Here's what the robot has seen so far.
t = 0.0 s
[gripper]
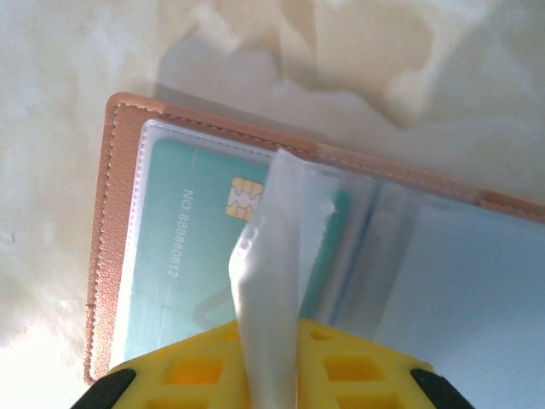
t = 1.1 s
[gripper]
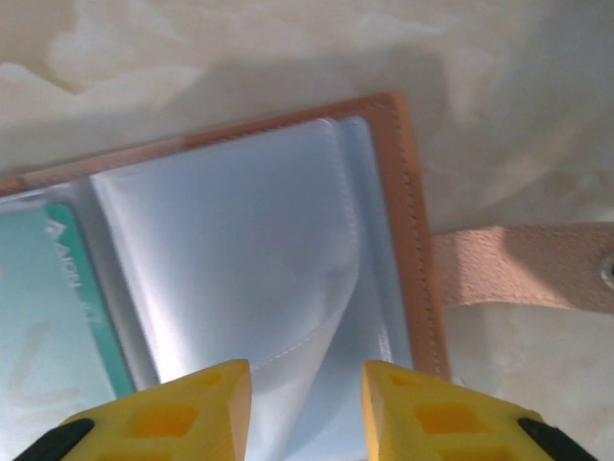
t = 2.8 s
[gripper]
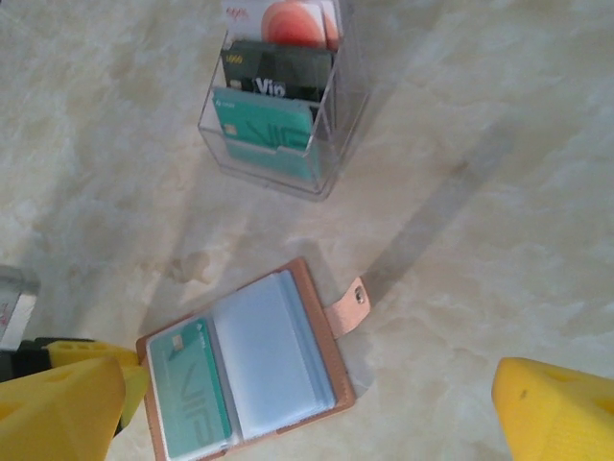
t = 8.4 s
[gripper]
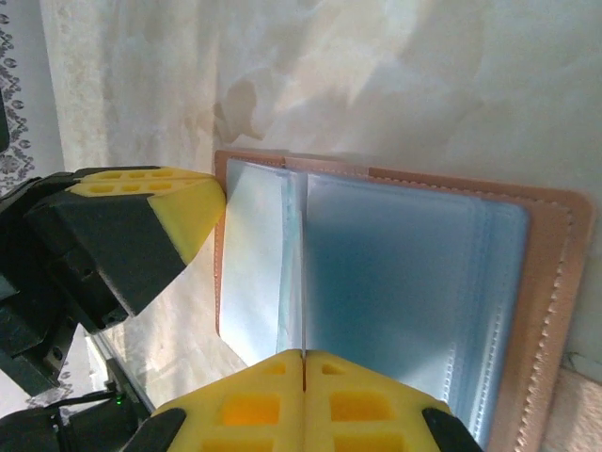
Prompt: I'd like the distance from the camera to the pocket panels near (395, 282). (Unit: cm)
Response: 11.1 cm

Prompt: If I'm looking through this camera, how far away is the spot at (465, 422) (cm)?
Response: 10.1 cm

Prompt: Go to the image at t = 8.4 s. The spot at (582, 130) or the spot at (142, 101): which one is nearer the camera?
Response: the spot at (582, 130)

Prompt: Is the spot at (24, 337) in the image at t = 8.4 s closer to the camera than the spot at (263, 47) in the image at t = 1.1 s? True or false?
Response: false

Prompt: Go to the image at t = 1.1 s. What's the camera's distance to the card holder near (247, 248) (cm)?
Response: 10.0 cm

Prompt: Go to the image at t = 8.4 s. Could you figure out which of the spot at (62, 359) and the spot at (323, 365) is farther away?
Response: the spot at (62, 359)

